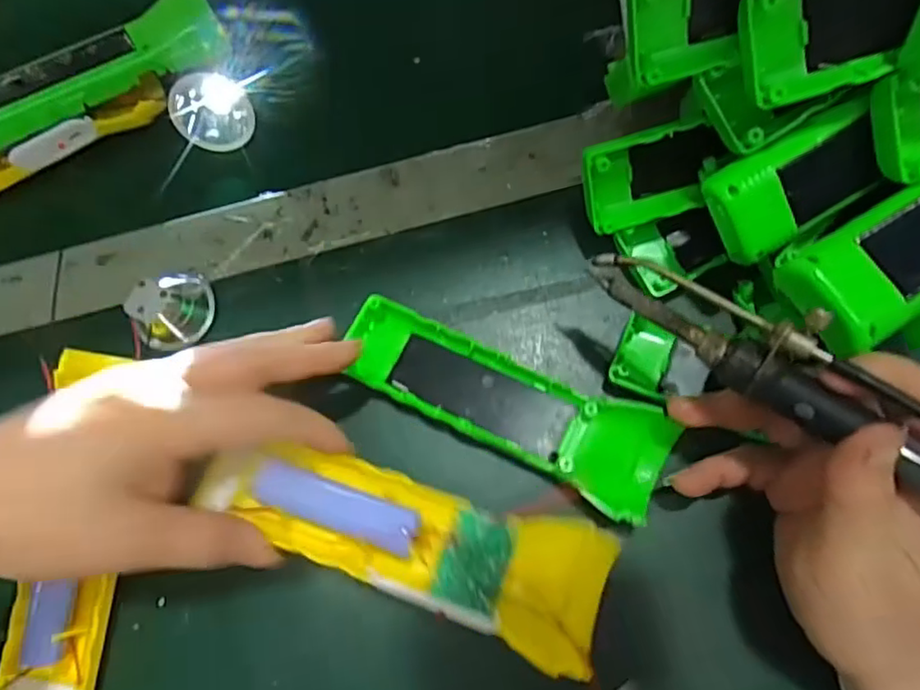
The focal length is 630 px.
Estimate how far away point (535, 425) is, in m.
0.293
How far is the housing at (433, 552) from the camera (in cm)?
24.5
